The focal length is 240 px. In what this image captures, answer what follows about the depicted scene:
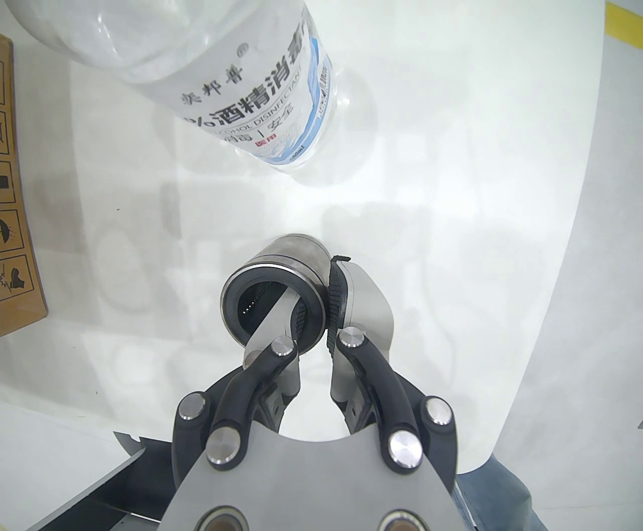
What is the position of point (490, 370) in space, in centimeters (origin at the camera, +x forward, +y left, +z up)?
(19.0, -14.0, -7.8)

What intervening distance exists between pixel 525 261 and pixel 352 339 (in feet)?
0.525

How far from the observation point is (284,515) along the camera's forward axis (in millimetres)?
51

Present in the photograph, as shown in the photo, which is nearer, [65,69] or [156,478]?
[65,69]

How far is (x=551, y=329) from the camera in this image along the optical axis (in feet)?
2.500

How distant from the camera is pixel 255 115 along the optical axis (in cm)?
7.1

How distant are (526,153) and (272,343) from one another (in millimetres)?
193

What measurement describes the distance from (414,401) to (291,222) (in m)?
0.132

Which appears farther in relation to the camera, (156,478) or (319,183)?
(156,478)

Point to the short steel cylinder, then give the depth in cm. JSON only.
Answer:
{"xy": [297, 256], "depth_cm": 12.5}

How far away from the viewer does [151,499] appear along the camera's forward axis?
0.480m

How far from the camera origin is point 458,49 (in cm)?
13.3

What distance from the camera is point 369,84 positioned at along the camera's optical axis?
0.472ft

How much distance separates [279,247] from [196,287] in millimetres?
100

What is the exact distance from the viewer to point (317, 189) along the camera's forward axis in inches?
6.51

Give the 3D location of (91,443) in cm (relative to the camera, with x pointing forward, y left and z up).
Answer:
(104.7, 101.1, -76.8)

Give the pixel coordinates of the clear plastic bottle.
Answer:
(165, 45)

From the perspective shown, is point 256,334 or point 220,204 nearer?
point 256,334

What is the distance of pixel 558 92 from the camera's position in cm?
13.4
